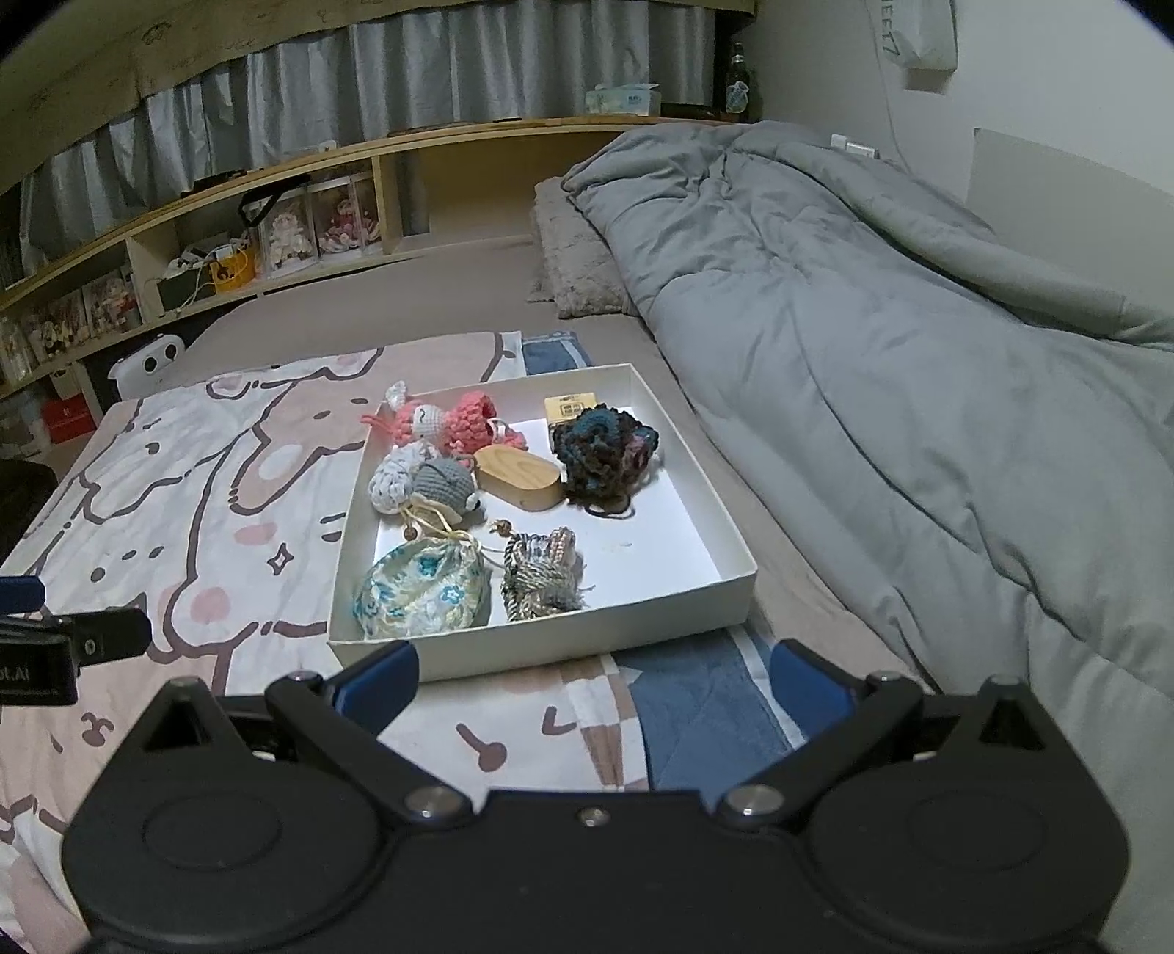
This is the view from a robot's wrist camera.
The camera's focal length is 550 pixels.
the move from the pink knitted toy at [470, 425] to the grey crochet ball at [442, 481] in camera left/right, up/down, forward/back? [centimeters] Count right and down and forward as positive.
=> -0.4, 5.4, -7.4
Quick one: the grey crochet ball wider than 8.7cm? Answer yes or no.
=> No.
